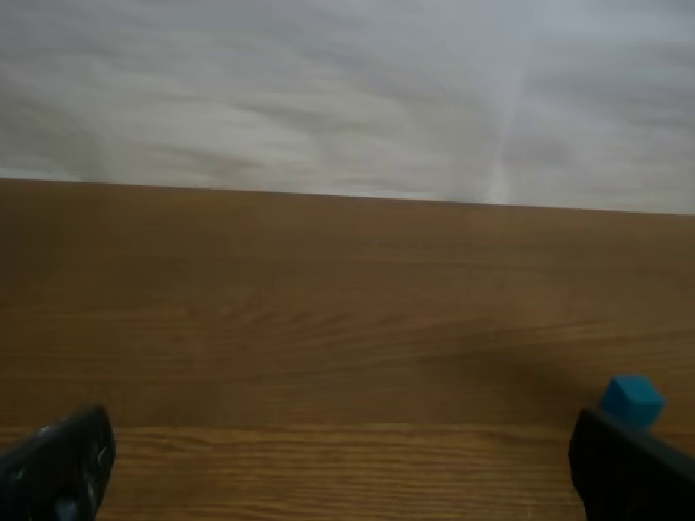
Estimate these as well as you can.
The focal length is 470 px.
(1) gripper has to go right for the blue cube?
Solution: yes
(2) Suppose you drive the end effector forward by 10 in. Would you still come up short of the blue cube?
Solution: no
